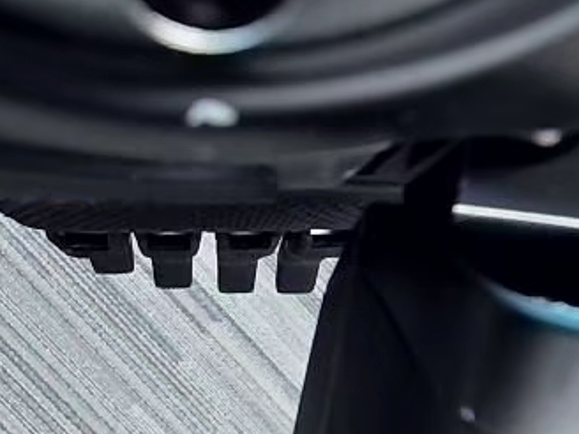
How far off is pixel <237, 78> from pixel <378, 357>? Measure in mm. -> The segment joining pixel <378, 357> and pixel <237, 78> has a length of 31mm.
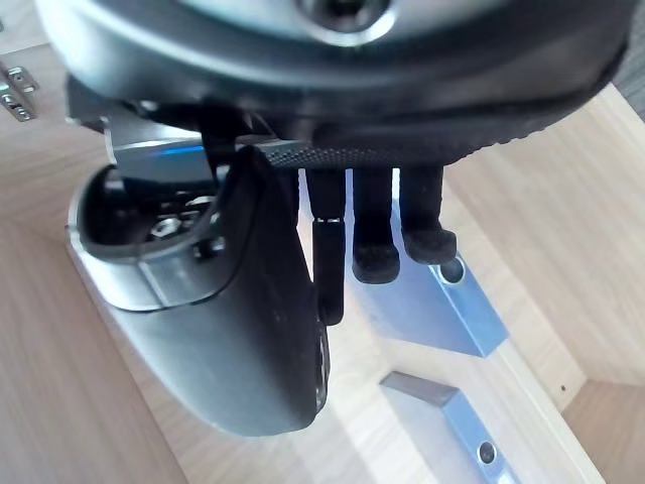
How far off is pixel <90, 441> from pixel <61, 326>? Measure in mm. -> The segment joining pixel <61, 326> and pixel <90, 441> has a length of 124mm.
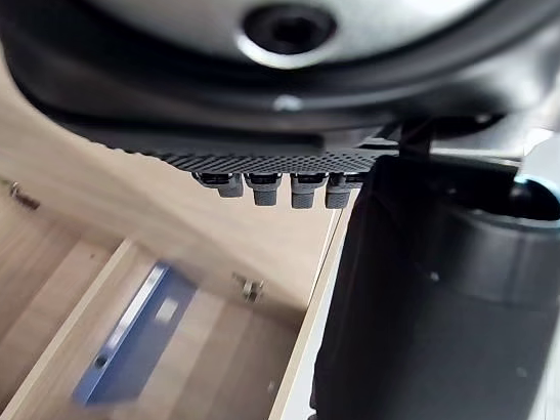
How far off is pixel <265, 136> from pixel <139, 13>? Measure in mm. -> The segment joining pixel <139, 13> and pixel <265, 136> has a length of 27mm.
